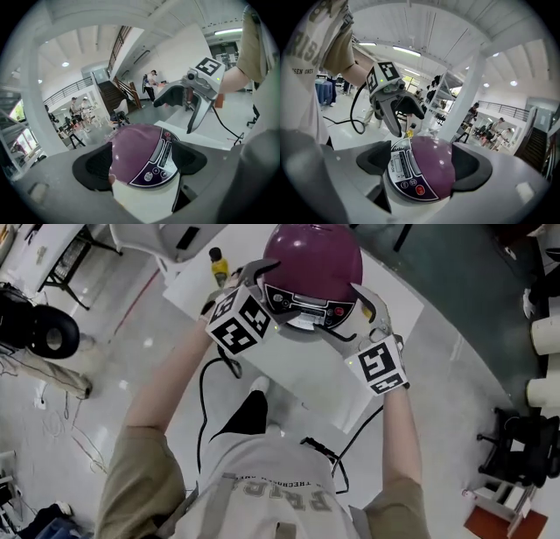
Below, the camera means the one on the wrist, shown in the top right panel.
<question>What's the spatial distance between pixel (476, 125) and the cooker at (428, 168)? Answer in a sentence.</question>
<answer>Measured point to point, pixel (476, 125) and the cooker at (428, 168) are 6142 mm apart.</answer>
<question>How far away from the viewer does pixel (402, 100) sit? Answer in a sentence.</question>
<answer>Judging by eye, pixel (402, 100) is 214 mm from the camera.</answer>
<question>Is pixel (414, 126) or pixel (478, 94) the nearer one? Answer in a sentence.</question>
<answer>In this photo, of pixel (414, 126) and pixel (478, 94), the one closer to the camera is pixel (414, 126).</answer>
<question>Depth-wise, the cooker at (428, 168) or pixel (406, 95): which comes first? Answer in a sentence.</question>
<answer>For the cooker at (428, 168) versus pixel (406, 95), closer to the camera is the cooker at (428, 168).</answer>
